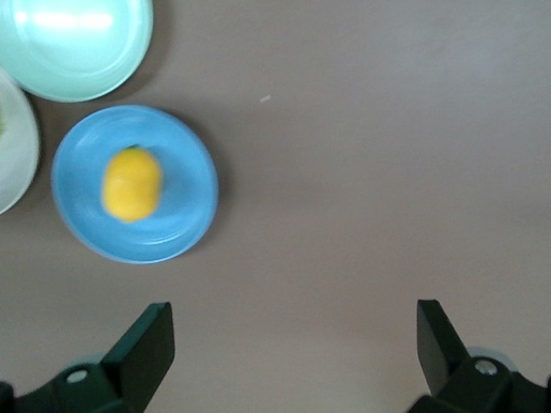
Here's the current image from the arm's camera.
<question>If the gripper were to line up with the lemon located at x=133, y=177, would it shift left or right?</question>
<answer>Left for the lemon located at x=133, y=177.</answer>
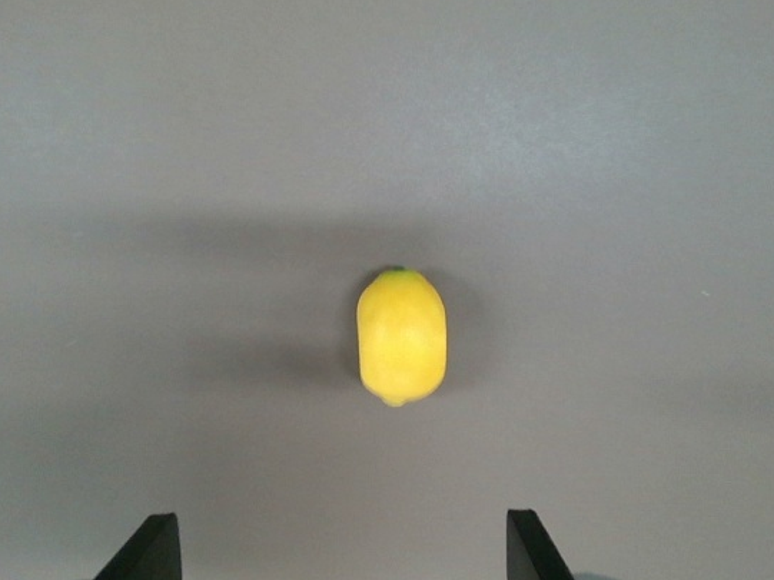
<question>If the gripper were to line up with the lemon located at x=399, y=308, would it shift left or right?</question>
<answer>Right for the lemon located at x=399, y=308.</answer>
